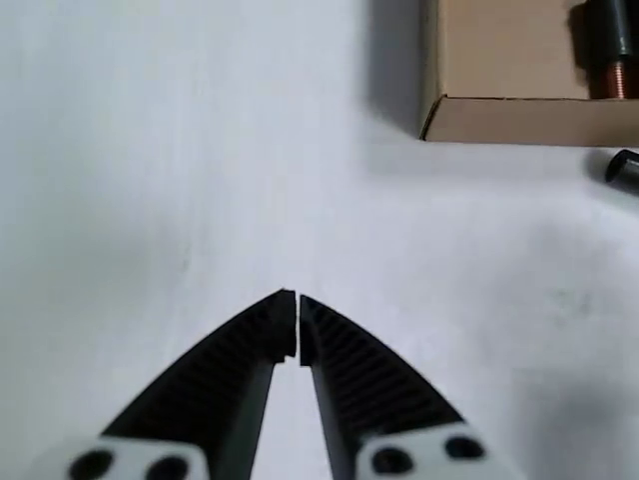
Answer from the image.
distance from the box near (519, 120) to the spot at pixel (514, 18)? Roughly 9.2 cm
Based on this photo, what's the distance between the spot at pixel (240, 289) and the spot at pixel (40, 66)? Roughly 18.7 cm
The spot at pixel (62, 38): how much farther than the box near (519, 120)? Roughly 6.0 cm
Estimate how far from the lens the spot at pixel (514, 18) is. Roughly 26.9 cm
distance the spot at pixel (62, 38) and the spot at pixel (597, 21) Roughly 31.5 cm
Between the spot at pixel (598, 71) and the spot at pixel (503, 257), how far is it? Roughly 12.0 cm
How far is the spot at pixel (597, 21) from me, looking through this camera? Roughly 25.1 cm
